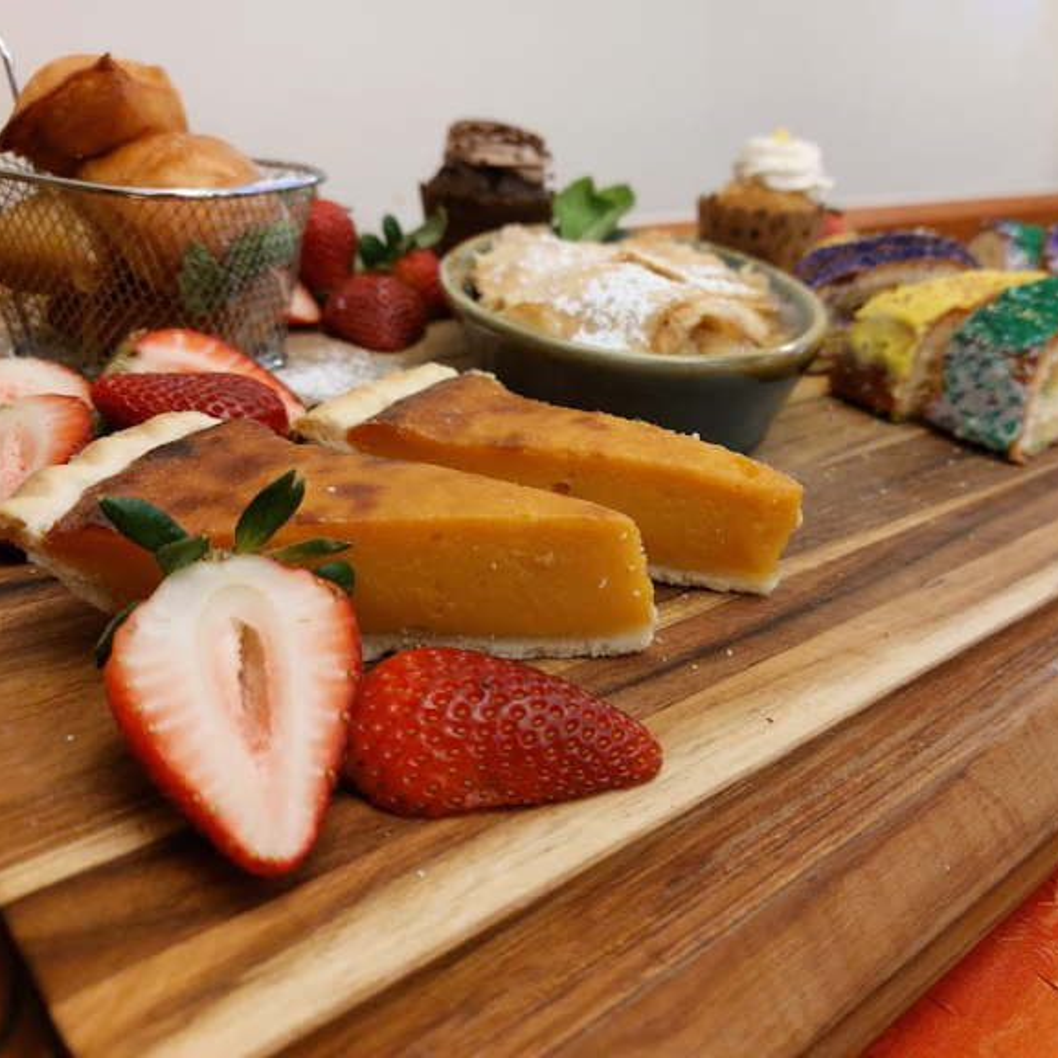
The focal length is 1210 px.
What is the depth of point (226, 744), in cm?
19.0
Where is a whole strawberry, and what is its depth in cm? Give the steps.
Location: (487, 735)
Opposite edges: (351, 728), (660, 750)
Apparent span = √((660 - 351)² + (750 - 728)²) = 310 px
True span ≈ 5.4 cm
Distance from the camera = focal length × true span / apparent span = 1210 × 5.4 / 310 = 21.1 cm
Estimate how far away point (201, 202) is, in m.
0.313
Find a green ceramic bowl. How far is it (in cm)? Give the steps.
Location: (647, 377)
Opposite edges: (467, 337), (794, 381)
Apparent span = √((794 - 467)² + (381 - 337)²) = 330 px
True span ≈ 8.7 cm
Distance from the camera = focal length × true span / apparent span = 1210 × 8.7 / 330 = 31.9 cm
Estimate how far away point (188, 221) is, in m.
0.315
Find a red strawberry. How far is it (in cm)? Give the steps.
Location: (237, 676)
Opposite edges: (241, 515), (263, 871)
Apparent span = √((263 - 241)² + (871 - 515)²) = 357 px
True span ≈ 5.7 cm
Distance from the camera = focal length × true span / apparent span = 1210 × 5.7 / 357 = 19.3 cm
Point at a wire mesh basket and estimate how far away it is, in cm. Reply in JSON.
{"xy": [133, 254], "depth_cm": 31.5}
